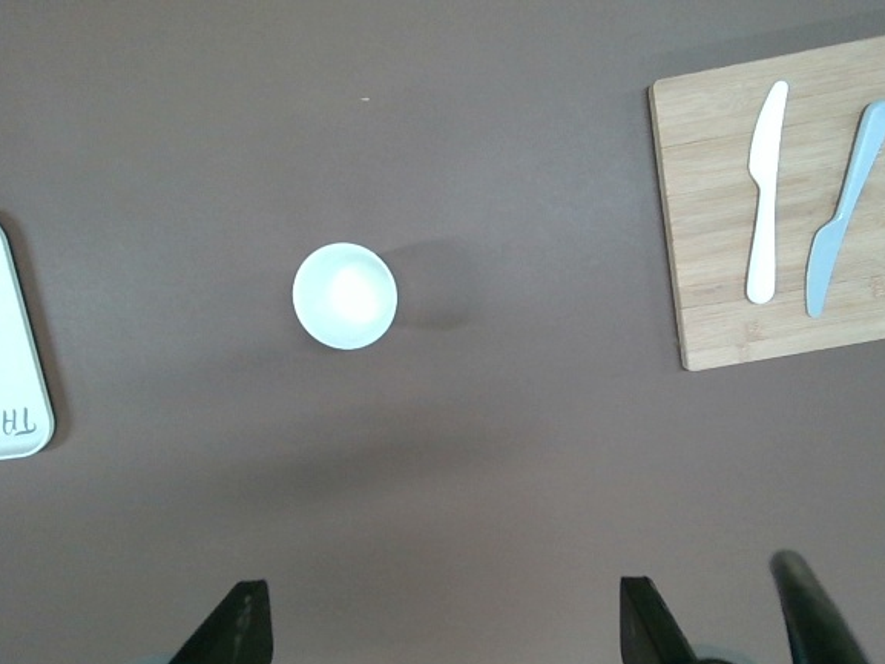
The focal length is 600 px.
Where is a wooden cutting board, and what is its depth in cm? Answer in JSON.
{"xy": [818, 201], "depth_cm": 47.9}
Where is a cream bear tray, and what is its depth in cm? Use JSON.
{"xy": [13, 385], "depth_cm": 52.7}
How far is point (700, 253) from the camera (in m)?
0.488
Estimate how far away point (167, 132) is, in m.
0.490
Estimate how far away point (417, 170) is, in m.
0.494
